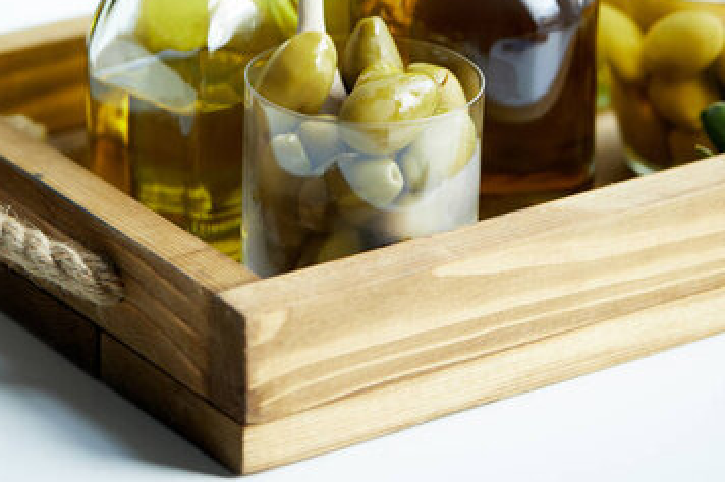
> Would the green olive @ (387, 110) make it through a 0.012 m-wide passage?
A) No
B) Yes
A)
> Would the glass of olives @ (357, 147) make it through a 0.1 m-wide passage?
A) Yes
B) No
A)
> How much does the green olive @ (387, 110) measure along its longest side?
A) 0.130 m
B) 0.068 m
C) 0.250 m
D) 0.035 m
D)
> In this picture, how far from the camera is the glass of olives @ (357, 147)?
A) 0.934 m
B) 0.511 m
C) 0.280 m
A)
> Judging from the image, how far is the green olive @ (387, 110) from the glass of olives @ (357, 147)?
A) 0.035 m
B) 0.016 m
B)
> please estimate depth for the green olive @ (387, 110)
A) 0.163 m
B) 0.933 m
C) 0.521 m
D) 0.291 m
B)
